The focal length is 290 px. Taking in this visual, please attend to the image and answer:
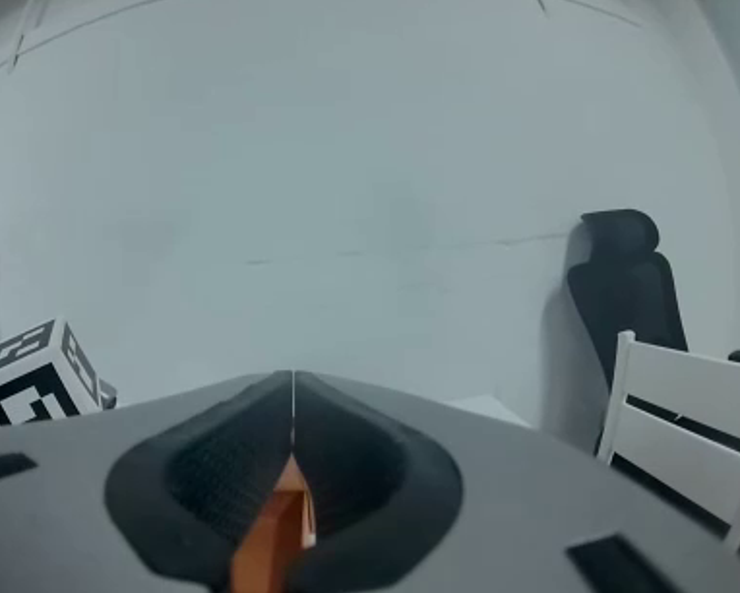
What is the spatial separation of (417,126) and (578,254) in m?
0.66

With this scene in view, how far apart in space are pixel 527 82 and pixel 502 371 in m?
0.94

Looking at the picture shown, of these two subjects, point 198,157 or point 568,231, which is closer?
point 198,157

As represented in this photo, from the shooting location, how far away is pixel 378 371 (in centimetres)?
82.1

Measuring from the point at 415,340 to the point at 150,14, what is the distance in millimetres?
1523

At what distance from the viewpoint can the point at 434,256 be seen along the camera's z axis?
81.3cm

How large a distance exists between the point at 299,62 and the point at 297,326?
80.3 centimetres

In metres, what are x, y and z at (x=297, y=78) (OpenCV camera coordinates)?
(-0.199, -0.653, 0.703)

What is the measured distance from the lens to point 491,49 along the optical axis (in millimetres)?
784

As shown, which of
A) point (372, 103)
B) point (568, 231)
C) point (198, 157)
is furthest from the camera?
point (568, 231)

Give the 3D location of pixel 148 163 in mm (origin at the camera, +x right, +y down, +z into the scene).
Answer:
(-672, -380, 662)

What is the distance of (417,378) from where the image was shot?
84.0 centimetres

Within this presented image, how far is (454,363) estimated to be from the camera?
85.2 centimetres

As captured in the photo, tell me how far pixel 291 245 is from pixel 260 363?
0.34 m

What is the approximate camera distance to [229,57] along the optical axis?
65.9 centimetres

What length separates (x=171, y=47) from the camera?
616 millimetres

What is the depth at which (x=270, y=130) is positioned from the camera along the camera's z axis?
2.329 feet

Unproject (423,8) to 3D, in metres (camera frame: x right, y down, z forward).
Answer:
(0.250, -0.984, 0.736)

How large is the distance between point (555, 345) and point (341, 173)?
83.8 centimetres

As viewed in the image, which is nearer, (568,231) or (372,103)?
(372,103)

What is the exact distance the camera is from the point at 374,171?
76.6cm

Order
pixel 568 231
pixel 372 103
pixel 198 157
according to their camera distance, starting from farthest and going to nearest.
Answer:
pixel 568 231
pixel 372 103
pixel 198 157
